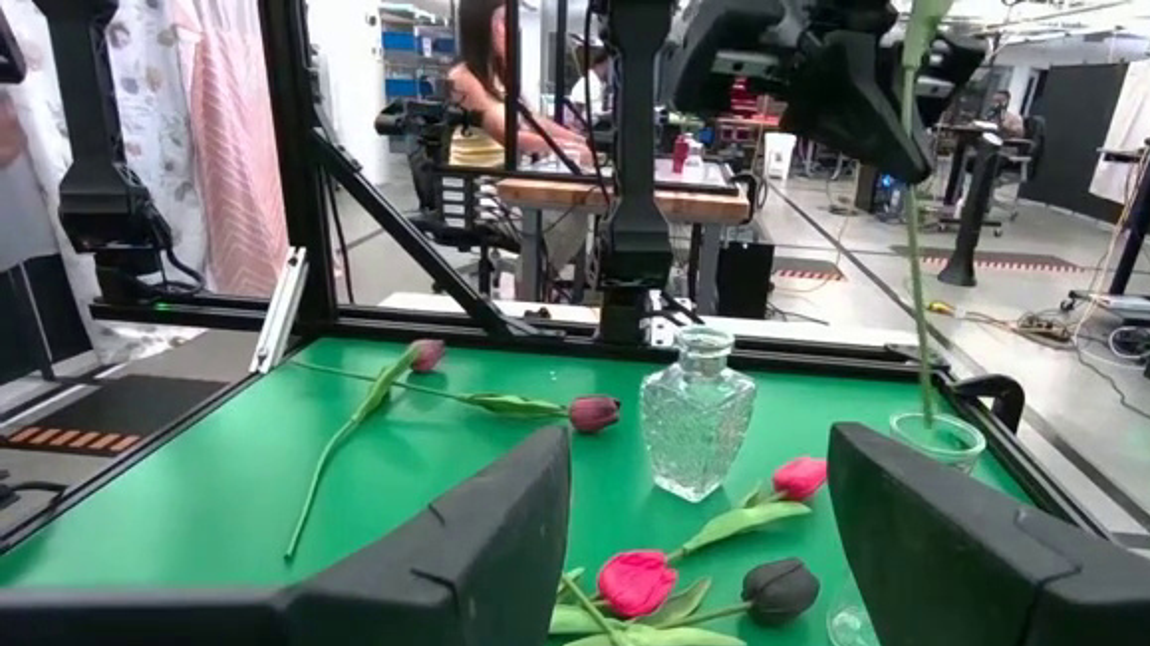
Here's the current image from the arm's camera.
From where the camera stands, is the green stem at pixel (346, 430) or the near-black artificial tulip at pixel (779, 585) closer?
near-black artificial tulip
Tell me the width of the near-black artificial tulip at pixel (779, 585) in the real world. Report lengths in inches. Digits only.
1.6
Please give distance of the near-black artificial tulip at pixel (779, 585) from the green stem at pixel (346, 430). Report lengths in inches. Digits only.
15.0
